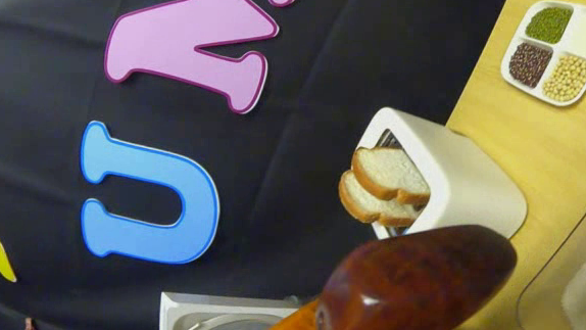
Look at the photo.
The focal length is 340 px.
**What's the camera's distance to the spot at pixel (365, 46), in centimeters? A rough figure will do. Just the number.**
55

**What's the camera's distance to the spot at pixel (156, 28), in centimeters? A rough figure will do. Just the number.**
49

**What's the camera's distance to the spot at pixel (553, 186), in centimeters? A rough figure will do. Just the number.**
31

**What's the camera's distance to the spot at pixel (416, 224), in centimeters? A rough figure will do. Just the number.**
34

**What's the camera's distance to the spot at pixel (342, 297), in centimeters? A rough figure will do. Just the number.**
7

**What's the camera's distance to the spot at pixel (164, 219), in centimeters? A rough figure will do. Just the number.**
63

